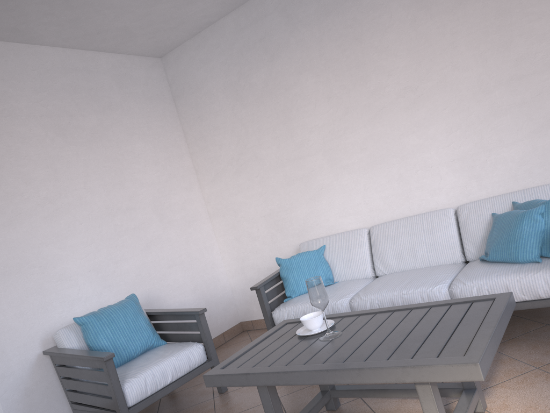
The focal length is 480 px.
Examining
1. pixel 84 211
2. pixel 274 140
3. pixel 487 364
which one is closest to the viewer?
pixel 487 364

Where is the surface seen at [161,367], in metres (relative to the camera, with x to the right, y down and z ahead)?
(-0.71, 1.01, 3.00)

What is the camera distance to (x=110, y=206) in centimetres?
396

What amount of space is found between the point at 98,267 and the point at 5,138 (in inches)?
45.6

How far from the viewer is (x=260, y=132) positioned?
4.32 m

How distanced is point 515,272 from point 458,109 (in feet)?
4.19

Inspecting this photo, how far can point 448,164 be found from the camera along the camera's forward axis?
3448 mm

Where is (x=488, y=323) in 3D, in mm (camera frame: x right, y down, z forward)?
(806, 441, 1799)

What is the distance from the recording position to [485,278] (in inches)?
106

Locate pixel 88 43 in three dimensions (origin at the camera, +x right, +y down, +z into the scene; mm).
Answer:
(-1576, -1376, 4033)

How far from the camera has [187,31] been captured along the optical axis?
4390 millimetres

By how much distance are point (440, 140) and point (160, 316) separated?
96.7 inches

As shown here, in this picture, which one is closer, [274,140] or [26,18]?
[26,18]

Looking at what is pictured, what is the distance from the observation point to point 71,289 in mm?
3525

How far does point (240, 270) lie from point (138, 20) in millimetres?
2442

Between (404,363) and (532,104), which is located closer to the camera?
(404,363)

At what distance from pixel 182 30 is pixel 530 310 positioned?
3.61 metres

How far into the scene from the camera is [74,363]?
2983mm

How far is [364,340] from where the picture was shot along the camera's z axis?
2.05 metres

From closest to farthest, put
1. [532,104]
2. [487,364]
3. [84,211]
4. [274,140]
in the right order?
[487,364] → [532,104] → [84,211] → [274,140]

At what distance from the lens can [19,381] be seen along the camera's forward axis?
3.10 meters

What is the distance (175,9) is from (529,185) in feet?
9.85

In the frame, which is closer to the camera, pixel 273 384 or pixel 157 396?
pixel 273 384
